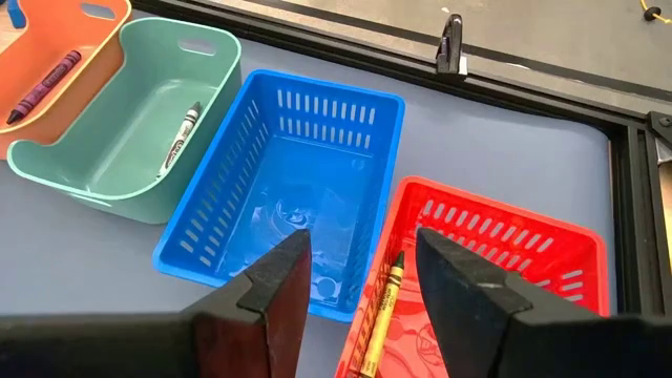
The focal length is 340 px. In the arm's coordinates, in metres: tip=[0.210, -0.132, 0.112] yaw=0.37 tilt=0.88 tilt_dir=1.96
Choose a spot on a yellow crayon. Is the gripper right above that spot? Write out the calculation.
Yellow crayon: pixel (372, 357)
Going straight down, the gripper lands at: (360, 294)
Error right in the picture ≈ 0.007 m
Error up in the picture ≈ -0.025 m
Picture right, in the arm's axes = (cos(yaw), sin(yaw)) = (cos(0.37), sin(0.37)) = (0.932, 0.362)
Picture up, in the arm's axes = (-sin(yaw), cos(yaw)) = (-0.362, 0.932)
Move = error right * picture right + error up * picture up = 0.007 * (0.932, 0.362) + (-0.025) * (-0.362, 0.932) = (0.016, -0.021) m
Target = tip + move = (0.210, -0.132) + (0.016, -0.021) = (0.226, -0.153) m
Length of the move = sqrt(0.016^2 + (-0.021)^2) = 0.026 m
Lined up (within 0.02 m)? 0.026 >= 0.02, so no
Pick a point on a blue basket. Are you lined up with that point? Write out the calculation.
Blue basket: pixel (297, 166)
Going straight down, the gripper lands at: (360, 294)
Error right in the picture ≈ -0.043 m
Error up in the picture ≈ 0.110 m
Picture right, in the arm's axes = (cos(yaw), sin(yaw)) = (cos(0.37), sin(0.37)) = (0.932, 0.362)
Picture up, in the arm's axes = (-sin(yaw), cos(yaw)) = (-0.362, 0.932)
Move = error right * picture right + error up * picture up = -0.043 * (0.932, 0.362) + 0.110 * (-0.362, 0.932) = (-0.080, 0.087) m
Target = tip + move = (0.210, -0.132) + (-0.080, 0.087) = (0.130, -0.045) m
Length of the move = sqrt((-0.080)^2 + 0.087^2) = 0.118 m
Lined up (within 0.02 m)? 0.118 >= 0.02, so no
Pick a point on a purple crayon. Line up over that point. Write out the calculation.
Purple crayon: pixel (32, 100)
Going straight down, the gripper lands at: (360, 294)
Error right in the picture ≈ -0.268 m
Error up in the picture ≈ 0.167 m
Picture right, in the arm's axes = (cos(yaw), sin(yaw)) = (cos(0.37), sin(0.37)) = (0.932, 0.362)
Picture up, in the arm's axes = (-sin(yaw), cos(yaw)) = (-0.362, 0.932)
Move = error right * picture right + error up * picture up = -0.268 * (0.932, 0.362) + 0.167 * (-0.362, 0.932) = (-0.310, 0.059) m
Target = tip + move = (0.210, -0.132) + (-0.310, 0.059) = (-0.100, -0.073) m
Length of the move = sqrt((-0.310)^2 + 0.059^2) = 0.316 m
Lined up to begin with (within 0.02 m)? 0.316 >= 0.02, so no
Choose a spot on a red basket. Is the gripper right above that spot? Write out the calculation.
Red basket: pixel (547, 248)
Going straight down, the gripper lands at: (360, 294)
Error right in the picture ≈ 0.112 m
Error up in the picture ≈ 0.031 m
Picture right, in the arm's axes = (cos(yaw), sin(yaw)) = (cos(0.37), sin(0.37)) = (0.932, 0.362)
Picture up, in the arm's axes = (-sin(yaw), cos(yaw)) = (-0.362, 0.932)
Move = error right * picture right + error up * picture up = 0.112 * (0.932, 0.362) + 0.031 * (-0.362, 0.932) = (0.093, 0.069) m
Target = tip + move = (0.210, -0.132) + (0.093, 0.069) = (0.303, -0.063) m
Length of the move = sqrt(0.093^2 + 0.069^2) = 0.116 m
Lined up (within 0.02 m)? 0.116 >= 0.02, so no
